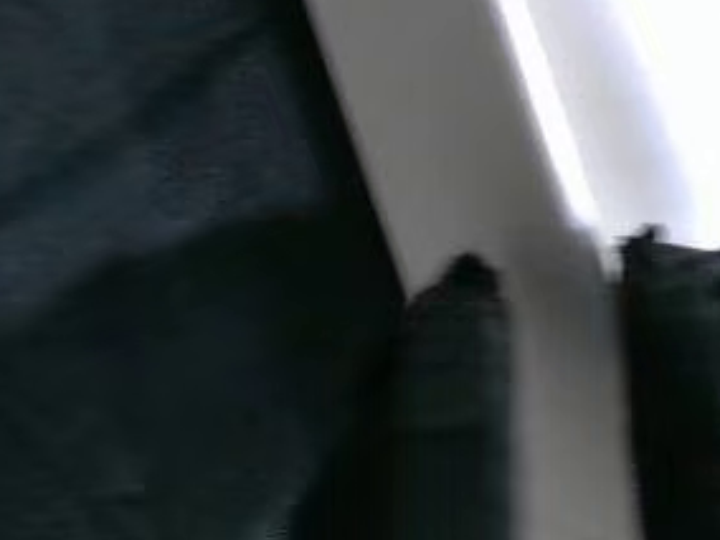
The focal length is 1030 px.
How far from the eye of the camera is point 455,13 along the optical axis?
0.092 meters

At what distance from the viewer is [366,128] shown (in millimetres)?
115

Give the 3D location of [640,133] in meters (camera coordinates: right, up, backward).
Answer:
(0.031, 0.015, -0.110)

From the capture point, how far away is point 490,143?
9.5 centimetres

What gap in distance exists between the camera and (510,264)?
0.100m

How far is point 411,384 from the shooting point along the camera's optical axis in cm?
7.8

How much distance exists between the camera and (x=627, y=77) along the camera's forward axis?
0.365 feet

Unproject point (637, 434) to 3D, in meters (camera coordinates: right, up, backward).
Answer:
(0.022, -0.013, -0.081)

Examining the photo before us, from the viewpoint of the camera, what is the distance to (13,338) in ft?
0.393

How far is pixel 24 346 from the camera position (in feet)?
0.394

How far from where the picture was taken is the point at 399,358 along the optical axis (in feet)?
0.274
